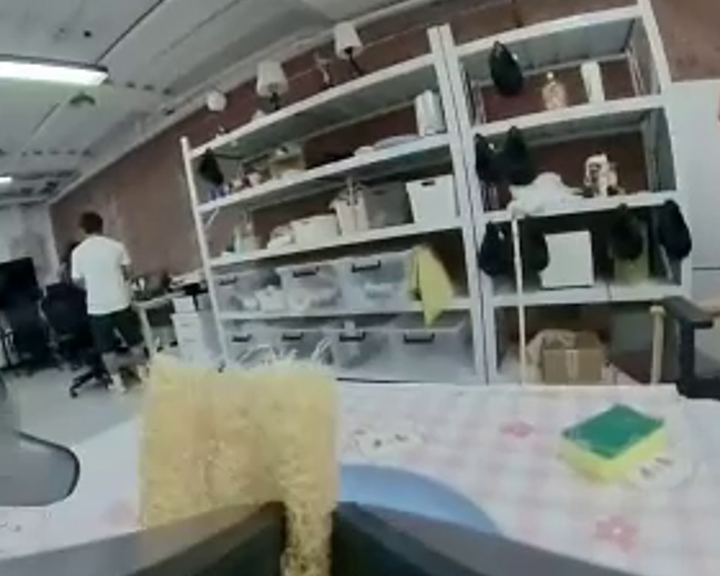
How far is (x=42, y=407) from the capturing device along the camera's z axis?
8.801 ft

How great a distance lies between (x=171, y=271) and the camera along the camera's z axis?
12.706 feet

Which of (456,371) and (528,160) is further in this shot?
(456,371)

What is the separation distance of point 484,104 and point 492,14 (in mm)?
591

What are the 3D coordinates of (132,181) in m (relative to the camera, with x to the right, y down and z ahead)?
(-2.578, -1.272, 3.934)

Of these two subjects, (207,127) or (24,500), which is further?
(207,127)

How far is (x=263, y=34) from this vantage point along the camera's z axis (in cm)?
276.4

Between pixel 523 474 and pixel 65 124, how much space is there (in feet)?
15.980

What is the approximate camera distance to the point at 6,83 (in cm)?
220.0

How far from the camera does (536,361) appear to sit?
1924 millimetres

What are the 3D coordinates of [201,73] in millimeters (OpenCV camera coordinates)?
(-1395, -1994, 3137)

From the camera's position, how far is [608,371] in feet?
5.383

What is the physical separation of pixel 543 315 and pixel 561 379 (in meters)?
0.534

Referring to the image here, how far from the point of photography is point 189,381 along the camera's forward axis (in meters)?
0.108

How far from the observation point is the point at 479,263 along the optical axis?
188.0cm

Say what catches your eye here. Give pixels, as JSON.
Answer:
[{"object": "yellow sponge", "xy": [237, 423]}]

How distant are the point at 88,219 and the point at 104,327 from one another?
0.986 meters

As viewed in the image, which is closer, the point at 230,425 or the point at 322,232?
the point at 230,425
